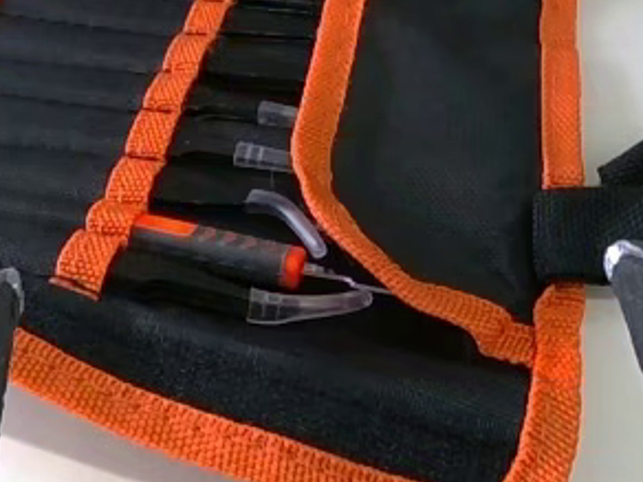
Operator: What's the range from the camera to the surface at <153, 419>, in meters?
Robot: 0.156
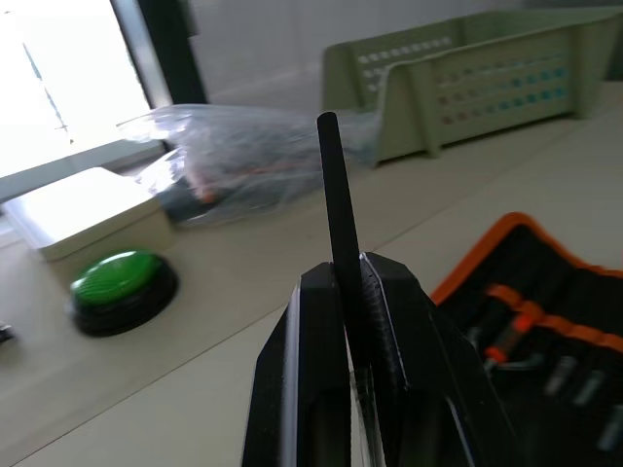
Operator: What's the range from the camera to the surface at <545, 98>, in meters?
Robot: 0.444
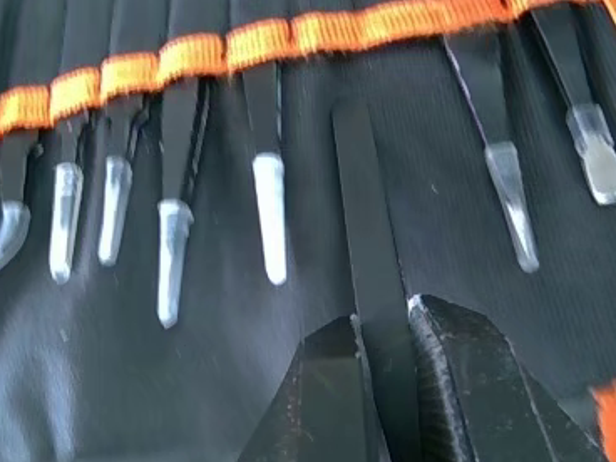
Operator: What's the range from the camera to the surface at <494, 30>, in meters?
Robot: 0.137
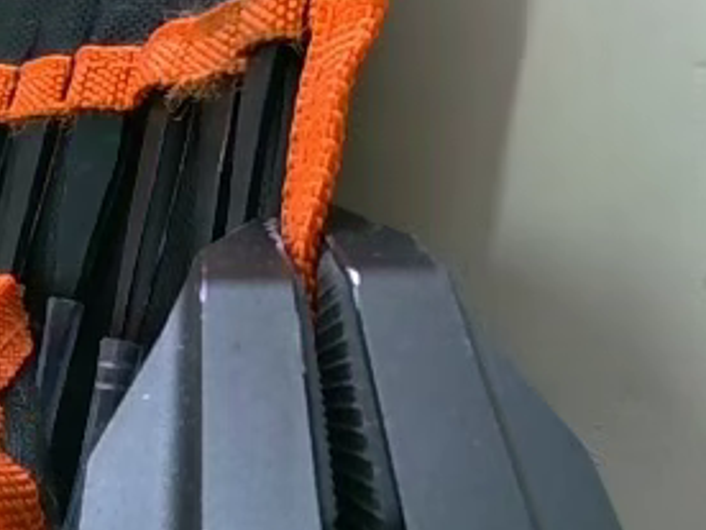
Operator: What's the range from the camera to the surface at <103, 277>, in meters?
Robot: 0.125
